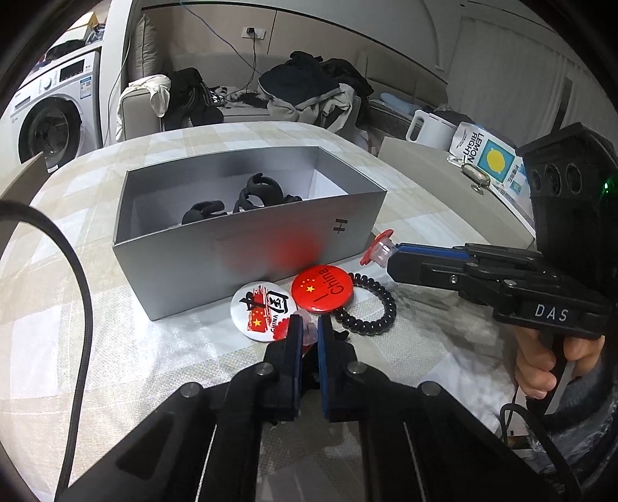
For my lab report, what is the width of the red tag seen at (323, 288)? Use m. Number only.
0.04
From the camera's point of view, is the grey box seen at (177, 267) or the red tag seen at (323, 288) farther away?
red tag
